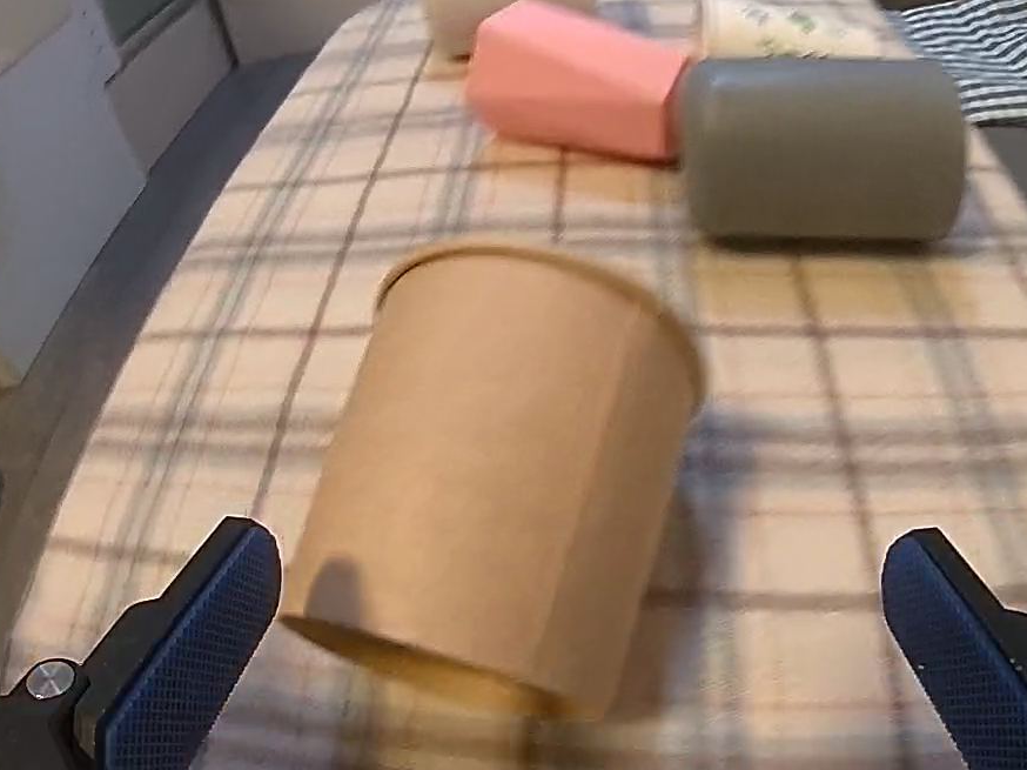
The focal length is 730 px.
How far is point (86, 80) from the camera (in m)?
1.179
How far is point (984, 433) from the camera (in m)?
0.203
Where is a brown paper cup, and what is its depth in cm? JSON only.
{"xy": [490, 502], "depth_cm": 12.6}
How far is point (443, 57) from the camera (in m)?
0.431
